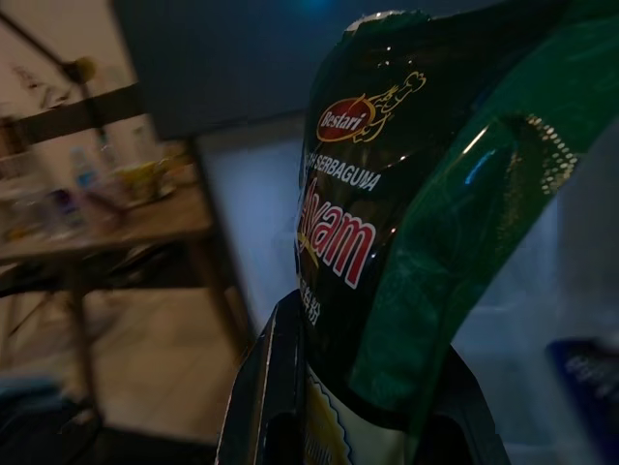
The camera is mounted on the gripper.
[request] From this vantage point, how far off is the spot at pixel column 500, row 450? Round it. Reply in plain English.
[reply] It's 0.06 meters away.
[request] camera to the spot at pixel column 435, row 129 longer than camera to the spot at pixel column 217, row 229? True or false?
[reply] False
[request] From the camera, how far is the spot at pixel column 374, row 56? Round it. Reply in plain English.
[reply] 0.08 meters from the camera.
